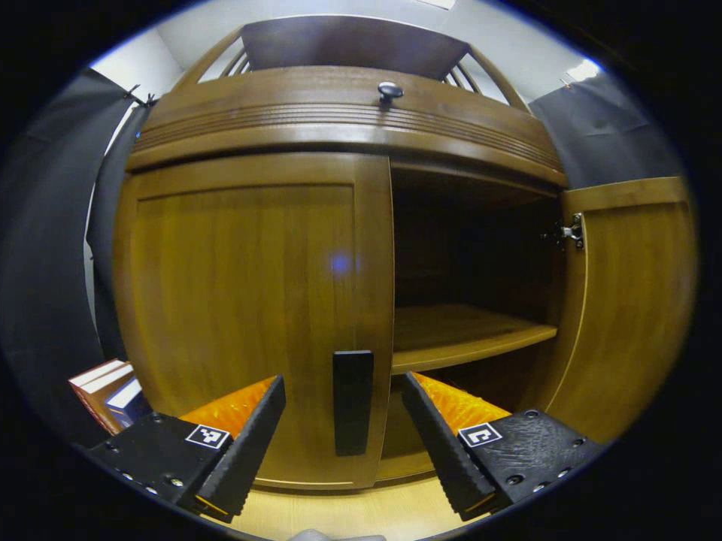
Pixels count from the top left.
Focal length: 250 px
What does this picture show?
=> It shows a fisheye view of a wooden cabinet with one door open, with a black and orange gripper in front of it.
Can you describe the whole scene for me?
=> A brown wooden cabinet fills most of the view, with its left door closed and its right door swung open to show a shelf inside. Dark sheets hang on either side, and what look like a few books stand at the lower left. A gripper with black and orange fingers reaches in from the bottom of the fisheye view.
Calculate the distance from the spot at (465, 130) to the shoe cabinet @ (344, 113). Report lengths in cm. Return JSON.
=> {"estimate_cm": 12.2}
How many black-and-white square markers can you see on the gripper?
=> There are two square markers, one on each side of the gripper.
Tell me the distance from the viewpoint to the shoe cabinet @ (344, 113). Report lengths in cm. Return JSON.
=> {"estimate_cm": 17.0}
